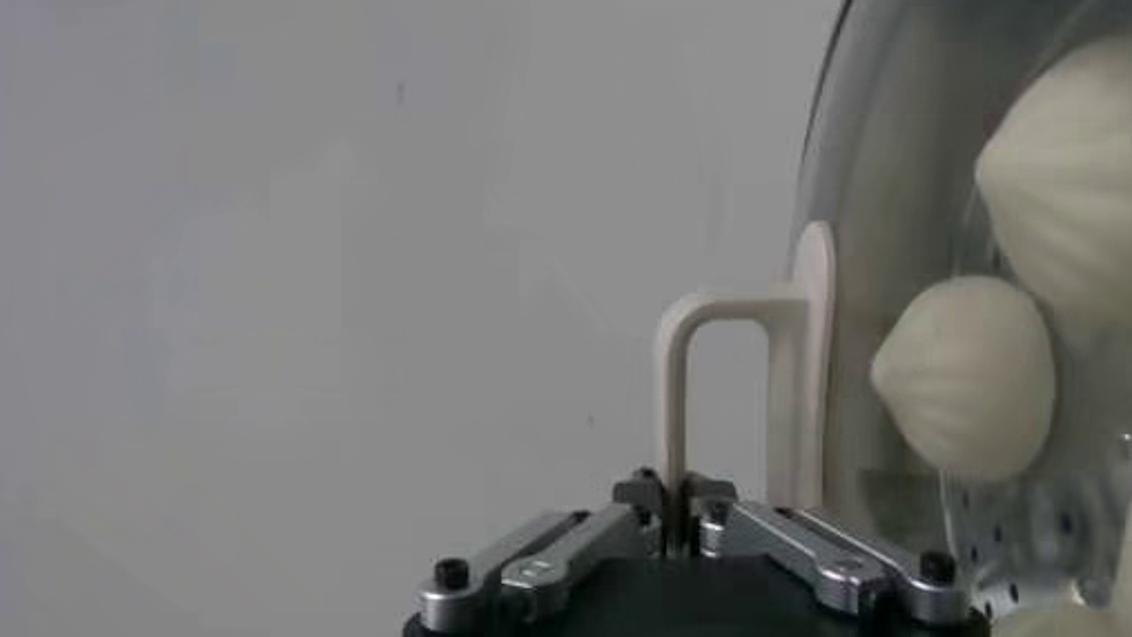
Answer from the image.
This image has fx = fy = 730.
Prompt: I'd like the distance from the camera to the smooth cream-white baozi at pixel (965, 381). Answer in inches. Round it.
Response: 10

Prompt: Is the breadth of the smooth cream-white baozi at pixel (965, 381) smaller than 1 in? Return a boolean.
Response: false

